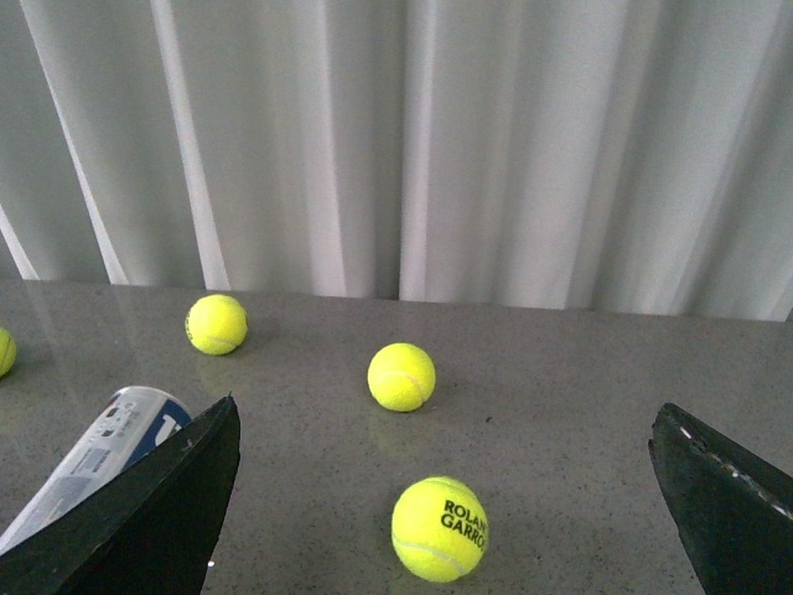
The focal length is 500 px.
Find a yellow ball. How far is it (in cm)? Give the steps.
Location: (439, 521)
Edges: (396, 551), (482, 508)
Span in pixels = √((482 − 396)² + (551 − 508)²) = 96 px
True span ≈ 6.6 cm
Distance = focal length × true span ÷ span in pixels = 500 × 6.6 ÷ 96 = 34.4 cm
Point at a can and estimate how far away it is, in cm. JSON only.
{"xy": [141, 415], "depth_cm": 31.8}
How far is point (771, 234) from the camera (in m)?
0.62
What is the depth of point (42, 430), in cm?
47.0
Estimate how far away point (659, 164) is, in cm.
59.9
